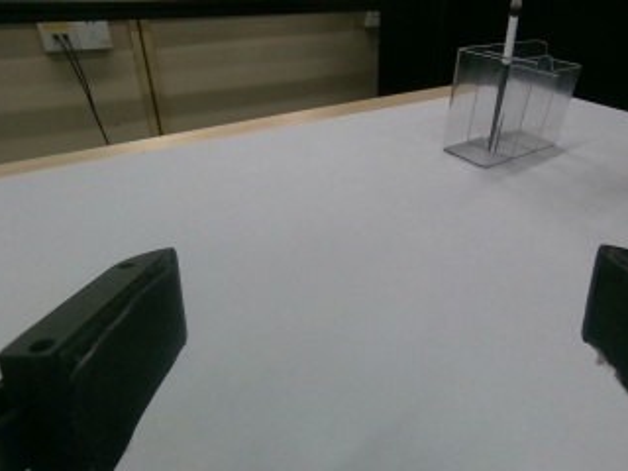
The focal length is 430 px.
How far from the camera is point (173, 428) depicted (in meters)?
0.183

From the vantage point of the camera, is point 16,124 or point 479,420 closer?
point 479,420

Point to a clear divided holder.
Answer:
(513,104)

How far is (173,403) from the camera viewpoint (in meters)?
0.194

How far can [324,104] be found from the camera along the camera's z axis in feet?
6.031

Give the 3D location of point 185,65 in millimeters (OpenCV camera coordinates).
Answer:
(-435, -578, 1477)

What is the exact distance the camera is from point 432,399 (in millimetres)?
192

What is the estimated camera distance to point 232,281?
264mm

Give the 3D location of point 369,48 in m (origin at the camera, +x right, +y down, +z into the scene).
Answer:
(0.244, -0.813, 1.833)

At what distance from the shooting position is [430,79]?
4.562 ft

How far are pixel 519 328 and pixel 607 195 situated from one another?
21.4 cm

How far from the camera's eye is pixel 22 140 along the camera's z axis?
129.8 cm

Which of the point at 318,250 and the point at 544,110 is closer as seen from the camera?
the point at 318,250

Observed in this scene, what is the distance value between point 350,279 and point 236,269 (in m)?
0.072

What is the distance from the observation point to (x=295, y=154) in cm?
43.1

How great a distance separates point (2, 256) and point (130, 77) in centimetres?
128.1

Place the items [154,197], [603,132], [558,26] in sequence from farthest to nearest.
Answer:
[558,26]
[603,132]
[154,197]

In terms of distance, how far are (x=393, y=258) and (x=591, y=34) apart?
37.57 inches
